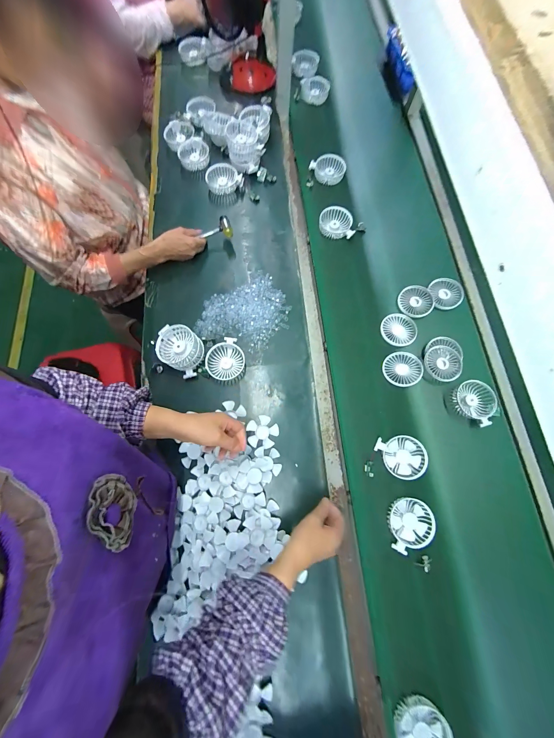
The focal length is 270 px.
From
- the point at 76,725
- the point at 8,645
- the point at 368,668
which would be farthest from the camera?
the point at 368,668

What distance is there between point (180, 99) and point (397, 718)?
6.131ft

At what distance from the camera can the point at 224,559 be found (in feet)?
1.669

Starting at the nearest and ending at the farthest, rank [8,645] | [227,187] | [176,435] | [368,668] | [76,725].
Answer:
[8,645]
[76,725]
[176,435]
[368,668]
[227,187]

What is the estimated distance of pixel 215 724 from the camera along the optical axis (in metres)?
0.260

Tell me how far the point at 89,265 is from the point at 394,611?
3.235ft

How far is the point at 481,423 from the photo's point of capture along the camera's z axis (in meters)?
0.617

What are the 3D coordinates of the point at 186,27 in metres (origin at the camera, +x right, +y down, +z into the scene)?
(-0.350, -1.326, 1.029)

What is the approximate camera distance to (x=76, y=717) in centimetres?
19.3

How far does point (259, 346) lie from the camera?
0.656m

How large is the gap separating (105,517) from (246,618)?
22.2 centimetres

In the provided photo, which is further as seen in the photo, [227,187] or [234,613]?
[227,187]

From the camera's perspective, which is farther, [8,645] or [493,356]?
[493,356]

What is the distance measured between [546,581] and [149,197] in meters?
1.397

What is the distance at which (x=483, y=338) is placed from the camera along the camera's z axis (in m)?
0.699

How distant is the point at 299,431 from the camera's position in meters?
0.604

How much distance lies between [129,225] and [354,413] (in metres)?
0.747

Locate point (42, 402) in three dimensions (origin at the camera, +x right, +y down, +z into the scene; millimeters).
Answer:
(-213, 31, 241)

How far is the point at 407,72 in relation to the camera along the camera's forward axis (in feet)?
3.045

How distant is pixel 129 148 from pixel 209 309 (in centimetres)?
143.9

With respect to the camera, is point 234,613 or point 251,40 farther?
point 251,40

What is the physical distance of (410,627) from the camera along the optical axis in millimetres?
513

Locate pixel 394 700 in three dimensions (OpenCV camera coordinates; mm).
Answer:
(217, 612, 489)
